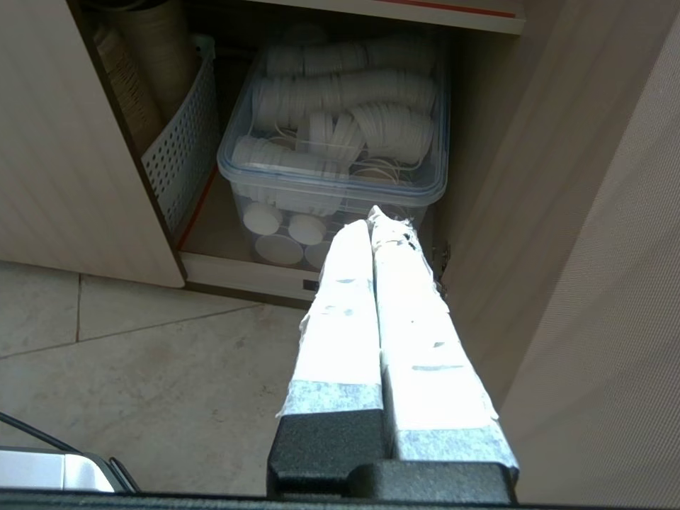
Need depth of the surface at column 204, row 206 from the camera. I need it in centimeters. Answer in JSON.
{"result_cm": 84.1}

is the surface at column 641, row 445 behind the surface at column 315, row 91 depth-wise
Answer in JSON.
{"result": false}

What's the camera depth reading for the surface at column 647, row 384? I need it in centimeters. Answer in JSON.
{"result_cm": 21.6}

The surface at column 157, row 47 or the surface at column 208, row 148: which one is nearer the camera? Answer in JSON.
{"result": "surface at column 157, row 47"}

Tell me the distance between the camera and the surface at column 222, row 232. I need it in centimeters. Answer in JSON.
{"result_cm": 80.3}

